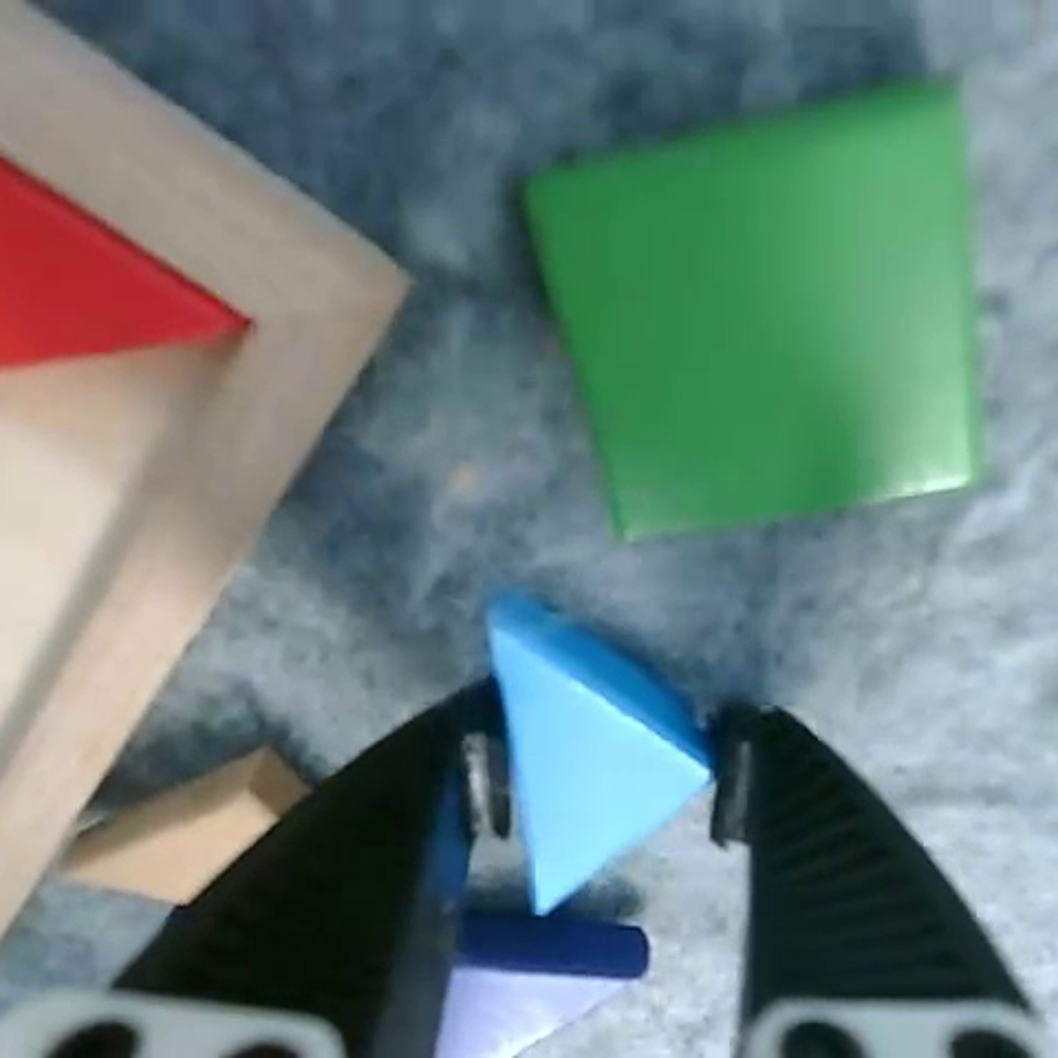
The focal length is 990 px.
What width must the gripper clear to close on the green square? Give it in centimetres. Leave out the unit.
3.5

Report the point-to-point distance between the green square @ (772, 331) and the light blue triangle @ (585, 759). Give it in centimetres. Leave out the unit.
5.1

